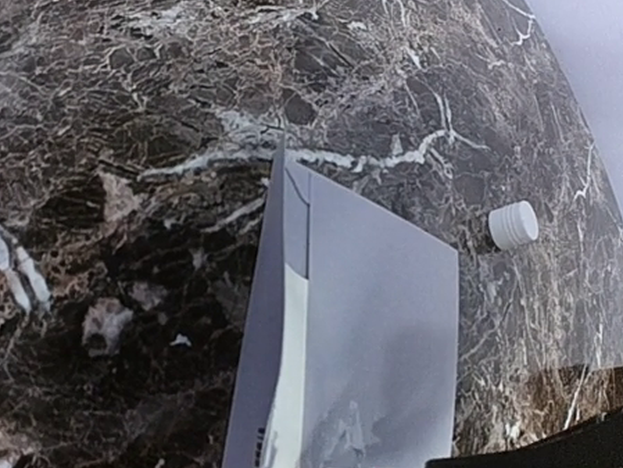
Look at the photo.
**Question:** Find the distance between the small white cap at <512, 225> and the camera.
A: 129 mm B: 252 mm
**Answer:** B: 252 mm

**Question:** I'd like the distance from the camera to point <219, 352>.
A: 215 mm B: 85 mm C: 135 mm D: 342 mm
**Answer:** C: 135 mm

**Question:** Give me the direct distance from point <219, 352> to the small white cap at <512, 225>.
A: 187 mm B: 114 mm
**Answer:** A: 187 mm

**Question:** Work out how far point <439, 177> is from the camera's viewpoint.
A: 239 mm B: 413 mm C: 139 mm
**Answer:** A: 239 mm

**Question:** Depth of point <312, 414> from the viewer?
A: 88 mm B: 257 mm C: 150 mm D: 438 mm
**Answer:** C: 150 mm

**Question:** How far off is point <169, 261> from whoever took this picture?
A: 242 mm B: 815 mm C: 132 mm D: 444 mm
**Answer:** C: 132 mm

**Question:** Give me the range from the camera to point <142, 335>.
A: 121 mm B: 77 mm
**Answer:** A: 121 mm

